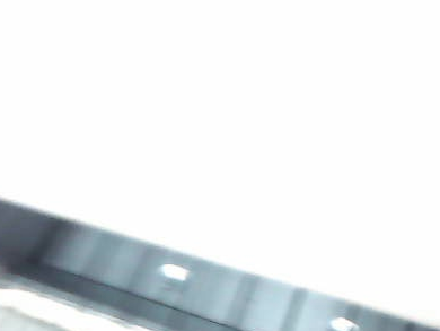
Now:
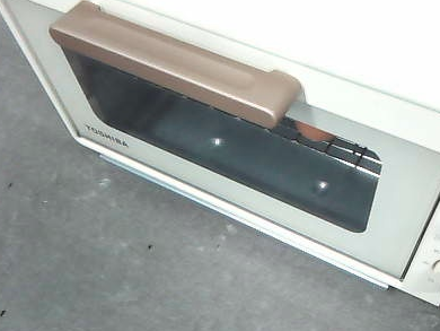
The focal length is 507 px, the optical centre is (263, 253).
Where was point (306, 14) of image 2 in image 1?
[281, 109]
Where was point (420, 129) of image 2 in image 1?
out of view
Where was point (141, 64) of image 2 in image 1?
out of view
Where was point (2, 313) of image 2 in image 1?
out of view
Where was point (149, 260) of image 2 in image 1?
out of view
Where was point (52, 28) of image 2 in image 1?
out of view
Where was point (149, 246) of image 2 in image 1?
out of view
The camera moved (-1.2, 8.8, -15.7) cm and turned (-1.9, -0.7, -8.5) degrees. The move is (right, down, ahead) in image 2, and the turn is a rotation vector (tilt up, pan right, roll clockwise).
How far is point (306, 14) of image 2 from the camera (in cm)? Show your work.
Same point in image 1: (281, 109)
Lens distortion: small
With the camera's turn undone = (281, 109) rotated by (1.9, 0.7, 8.5) degrees = (310, 95)
Disparity in y = 95 − 14 = 81 px
Pixels from centre = 95 − 253 = -158 px
Depth = (focal length × move down − pixels from centre × move ahead) ÷ disparity = (507 × 8.8 − (-158) × (-15.7)) ÷ 81 = (4461.6 − 2480.6) ÷ 81 = 1981 ÷ 81 = 24.5 cm
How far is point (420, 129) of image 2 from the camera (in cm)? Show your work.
Same point in image 1: out of view, so can't triangulate
Depth ≈ 23.1 cm
